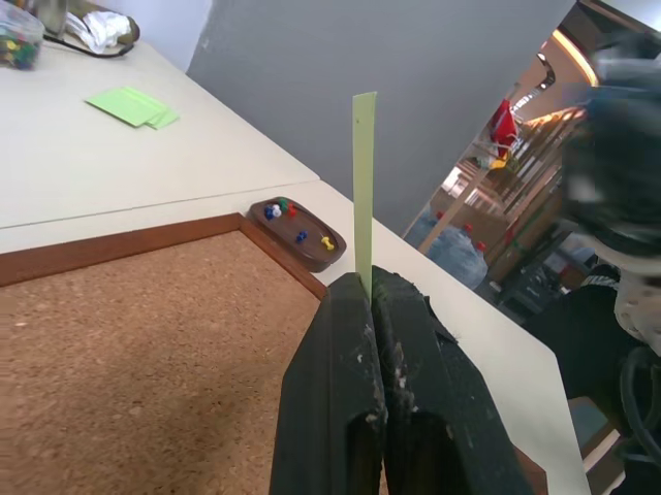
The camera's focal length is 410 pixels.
What margin of depth does the spot at (x=95, y=219) have over the spot at (x=26, y=391)? The spot at (x=95, y=219) sits 0.106 meters further back.
How far off is the spot at (x=26, y=391) from the dark brown tray @ (x=284, y=242)? 0.233 meters
What's the camera's distance to the dark brown tray @ (x=284, y=242)? Estimated at 0.360 meters.
which is deeper the spot at (x=276, y=337) or the spot at (x=430, y=185) The spot at (x=430, y=185) is the farther one.
Is distance camera to the spot at (x=187, y=273) smaller than 0.15 meters? Reply YES or NO. NO
Along the viewing direction, how far away is the spot at (x=74, y=446)? About 0.139 meters from the camera.
Can you measure the spot at (x=430, y=185) to the spot at (x=276, y=337)? The distance is about 0.698 meters.
How far apart are the spot at (x=54, y=439) and the spot at (x=74, y=446) in real space, point to point? I'd say 0.007 meters.
